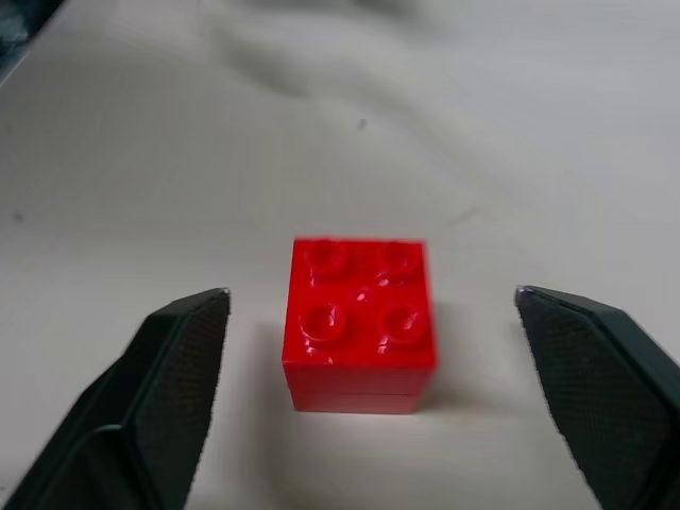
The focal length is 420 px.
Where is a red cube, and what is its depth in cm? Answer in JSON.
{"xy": [358, 323], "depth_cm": 9.6}
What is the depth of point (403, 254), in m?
0.104
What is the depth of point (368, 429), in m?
0.115
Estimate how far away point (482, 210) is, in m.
0.161
